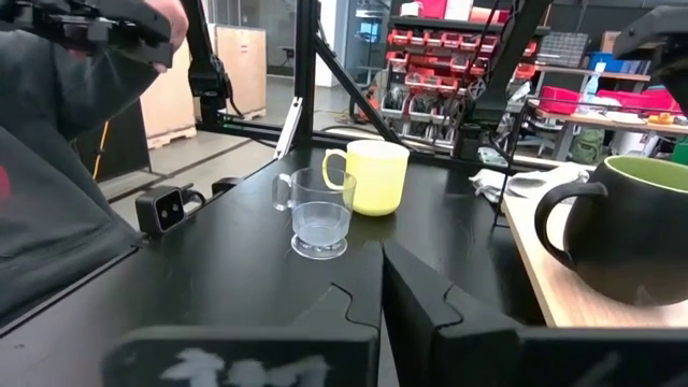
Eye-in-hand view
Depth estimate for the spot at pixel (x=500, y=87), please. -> Approx. 62.7 centimeters.
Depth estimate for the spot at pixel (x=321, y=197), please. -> Approx. 35.9 centimeters.
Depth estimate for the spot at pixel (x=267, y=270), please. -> Approx. 36.0 centimeters.
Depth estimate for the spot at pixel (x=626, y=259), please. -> Approx. 26.0 centimeters.
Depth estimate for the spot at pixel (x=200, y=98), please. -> Approx. 79.2 centimeters.
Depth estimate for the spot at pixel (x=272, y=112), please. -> Approx. 354.4 centimeters.
